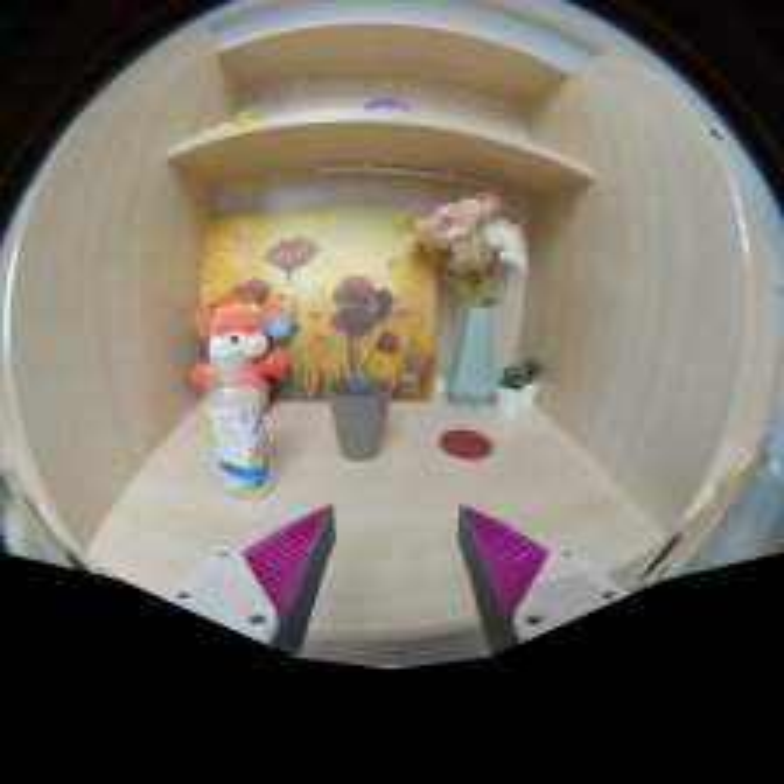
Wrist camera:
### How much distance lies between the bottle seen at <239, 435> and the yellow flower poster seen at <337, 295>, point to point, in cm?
36.3

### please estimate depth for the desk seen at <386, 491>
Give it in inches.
14.6

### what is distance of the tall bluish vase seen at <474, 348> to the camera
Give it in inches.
22.0

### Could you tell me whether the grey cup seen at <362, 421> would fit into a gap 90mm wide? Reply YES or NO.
YES

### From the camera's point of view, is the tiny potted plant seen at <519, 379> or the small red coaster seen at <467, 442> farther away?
tiny potted plant

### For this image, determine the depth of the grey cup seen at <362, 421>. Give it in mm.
396

